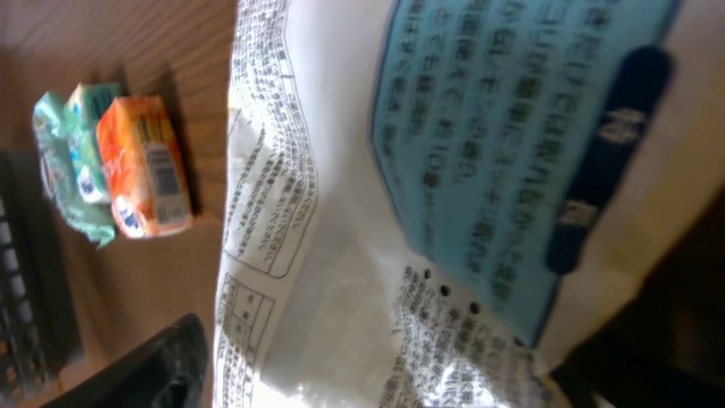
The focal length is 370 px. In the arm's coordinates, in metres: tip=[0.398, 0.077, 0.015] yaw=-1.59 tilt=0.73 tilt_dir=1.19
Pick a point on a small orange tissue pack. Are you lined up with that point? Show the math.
Small orange tissue pack: at (137, 139)
Spot straight below the gripper: (421, 296)
Error right in the picture ~ -0.154 m
Error up in the picture ~ 0.047 m
Picture right, in the arm's axes = (cos(yaw), sin(yaw)) = (cos(-1.59), sin(-1.59)) = (-0.019, -1.000)
Picture up, in the arm's axes = (-sin(yaw), cos(yaw)) = (1.000, -0.019)
Move = error right * picture right + error up * picture up = -0.154 * (-0.019, -1.000) + 0.047 * (1.000, -0.019) = (0.050, 0.153) m
New position = tip + move = (0.398, 0.077) + (0.050, 0.153) = (0.448, 0.230) m
Distance to move = sqrt(0.050**2 + 0.153**2) = 0.161 m
Lined up (within 0.02 m)? 0.161 >= 0.02, so no
